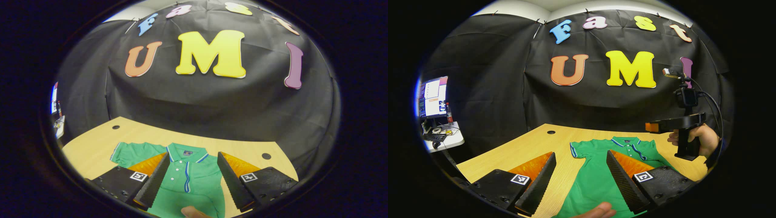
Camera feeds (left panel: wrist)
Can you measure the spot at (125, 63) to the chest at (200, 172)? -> About 91.3 cm
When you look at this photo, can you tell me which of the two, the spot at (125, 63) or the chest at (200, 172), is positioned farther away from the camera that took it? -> The spot at (125, 63)
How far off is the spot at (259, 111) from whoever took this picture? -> About 40.3 cm
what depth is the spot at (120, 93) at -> About 62.4 cm
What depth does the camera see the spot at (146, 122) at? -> About 63.9 cm
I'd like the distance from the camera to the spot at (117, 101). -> About 65.9 cm
